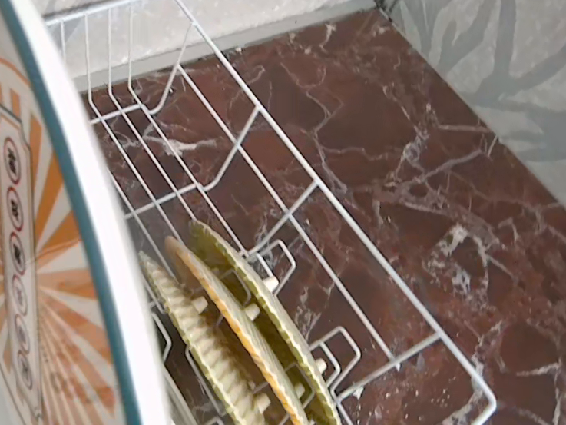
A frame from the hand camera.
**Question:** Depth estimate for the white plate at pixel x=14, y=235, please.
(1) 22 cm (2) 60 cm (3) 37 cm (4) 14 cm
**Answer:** (4)

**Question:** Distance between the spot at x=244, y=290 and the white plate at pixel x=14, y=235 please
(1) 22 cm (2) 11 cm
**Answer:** (1)

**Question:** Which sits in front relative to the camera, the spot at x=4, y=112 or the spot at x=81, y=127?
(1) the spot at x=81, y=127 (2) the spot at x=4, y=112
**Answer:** (1)

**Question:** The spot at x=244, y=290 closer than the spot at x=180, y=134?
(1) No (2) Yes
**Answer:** (2)

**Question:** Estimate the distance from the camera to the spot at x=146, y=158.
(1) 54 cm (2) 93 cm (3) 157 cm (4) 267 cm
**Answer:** (1)

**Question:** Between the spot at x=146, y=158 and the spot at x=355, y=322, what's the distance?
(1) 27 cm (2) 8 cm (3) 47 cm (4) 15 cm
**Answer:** (1)

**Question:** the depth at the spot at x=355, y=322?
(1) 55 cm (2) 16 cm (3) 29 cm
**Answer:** (1)

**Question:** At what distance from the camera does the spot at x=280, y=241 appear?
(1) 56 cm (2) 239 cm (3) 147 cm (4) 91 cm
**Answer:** (1)

